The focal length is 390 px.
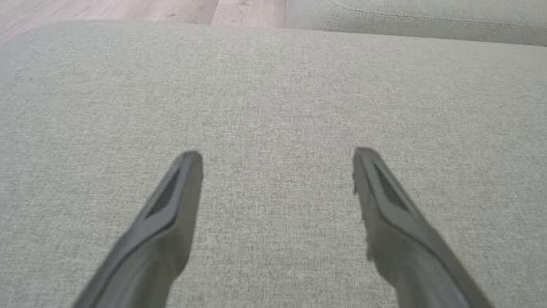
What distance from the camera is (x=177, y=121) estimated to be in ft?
0.910

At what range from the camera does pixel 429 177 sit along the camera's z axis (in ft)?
0.807

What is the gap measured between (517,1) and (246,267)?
0.715 metres

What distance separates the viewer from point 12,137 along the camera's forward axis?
260mm

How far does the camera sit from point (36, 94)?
301 millimetres

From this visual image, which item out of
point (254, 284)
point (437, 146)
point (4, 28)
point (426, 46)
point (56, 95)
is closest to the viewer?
point (254, 284)

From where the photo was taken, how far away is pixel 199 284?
18.9 centimetres

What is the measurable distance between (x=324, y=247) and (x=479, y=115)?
181mm

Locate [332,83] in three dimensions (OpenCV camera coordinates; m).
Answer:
(0.050, -0.060, 0.328)

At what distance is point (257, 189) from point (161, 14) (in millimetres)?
1328

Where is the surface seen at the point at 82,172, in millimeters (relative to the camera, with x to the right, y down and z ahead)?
(-116, 11, 237)

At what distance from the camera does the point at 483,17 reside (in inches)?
24.69

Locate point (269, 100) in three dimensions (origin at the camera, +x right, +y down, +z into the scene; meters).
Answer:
(-0.003, -0.042, 0.301)

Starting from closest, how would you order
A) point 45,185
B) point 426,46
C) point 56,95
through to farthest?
1. point 45,185
2. point 56,95
3. point 426,46

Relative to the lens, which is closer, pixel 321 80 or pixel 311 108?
pixel 311 108

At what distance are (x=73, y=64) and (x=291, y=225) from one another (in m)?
0.258

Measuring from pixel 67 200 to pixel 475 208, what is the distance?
23.5 centimetres

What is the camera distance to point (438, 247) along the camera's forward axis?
0.244ft

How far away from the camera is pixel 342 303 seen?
18.6 centimetres

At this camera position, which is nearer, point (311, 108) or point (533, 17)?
point (311, 108)

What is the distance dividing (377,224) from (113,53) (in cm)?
34.5

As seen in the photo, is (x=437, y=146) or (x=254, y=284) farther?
(x=437, y=146)

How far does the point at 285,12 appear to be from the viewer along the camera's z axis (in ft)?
4.899
